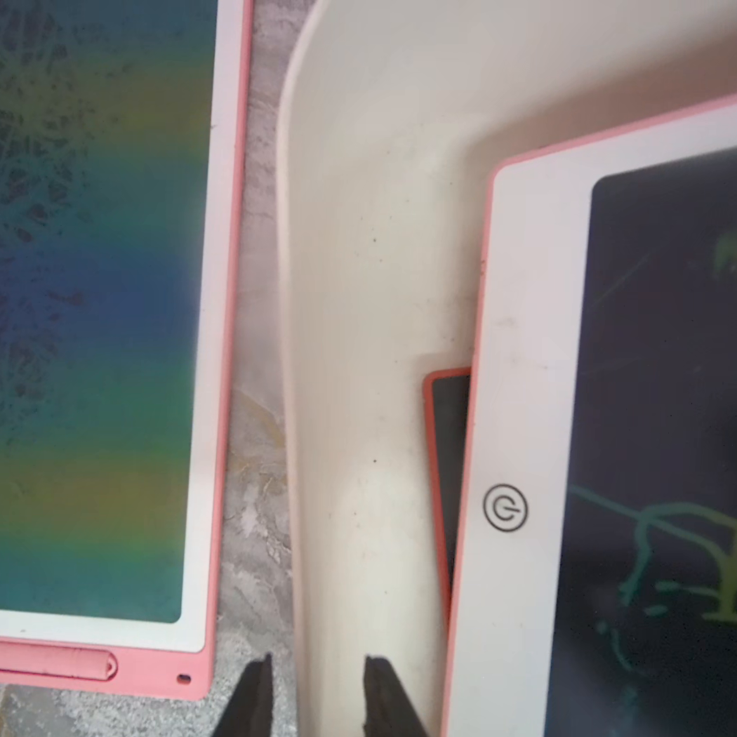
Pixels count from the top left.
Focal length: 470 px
**From the jaws, how far left or right is the tablet @ (724,636)? A rough figure will do.**
right: 83 millimeters

**Please tell me how far I should go up or down in the gripper frame to center on the tablet @ (724,636). A rough figure will do.**
up: 6 millimeters

